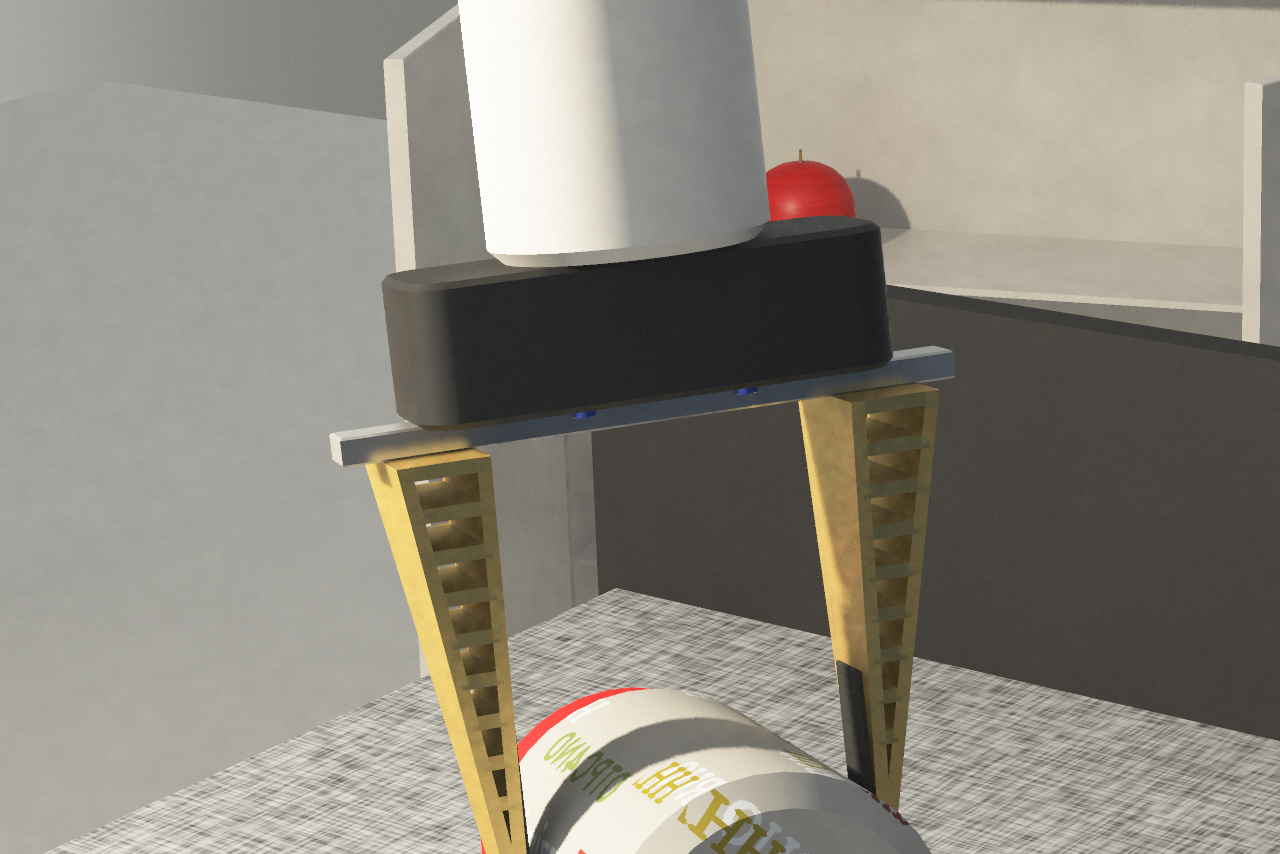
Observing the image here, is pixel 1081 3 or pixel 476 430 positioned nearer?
pixel 476 430

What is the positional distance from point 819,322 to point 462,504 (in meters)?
0.081

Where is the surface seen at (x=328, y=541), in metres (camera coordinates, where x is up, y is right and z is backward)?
(-0.143, -0.388, -4.601)

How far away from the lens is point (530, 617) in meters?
2.862

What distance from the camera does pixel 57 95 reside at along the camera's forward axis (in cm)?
725.6

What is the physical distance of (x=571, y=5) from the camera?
71.9 centimetres

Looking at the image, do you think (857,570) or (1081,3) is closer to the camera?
(857,570)

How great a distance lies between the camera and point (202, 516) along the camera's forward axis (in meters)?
4.715

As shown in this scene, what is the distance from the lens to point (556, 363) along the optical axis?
73.2 cm

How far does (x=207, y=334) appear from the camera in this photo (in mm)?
5541

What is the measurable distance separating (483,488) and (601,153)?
71 millimetres

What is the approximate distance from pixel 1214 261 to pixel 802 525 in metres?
1.092

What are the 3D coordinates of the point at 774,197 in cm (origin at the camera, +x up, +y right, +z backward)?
(17.7, 10.4, -285.6)

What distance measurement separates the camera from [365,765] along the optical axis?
1.700m

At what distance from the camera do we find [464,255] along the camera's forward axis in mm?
2639

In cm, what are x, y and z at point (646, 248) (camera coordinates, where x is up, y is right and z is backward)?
(3.5, 0.1, -72.6)

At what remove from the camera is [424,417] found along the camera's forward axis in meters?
0.732

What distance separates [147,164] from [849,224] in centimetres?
598.1

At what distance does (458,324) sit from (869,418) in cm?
10.6

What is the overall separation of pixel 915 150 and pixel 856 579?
2211 mm
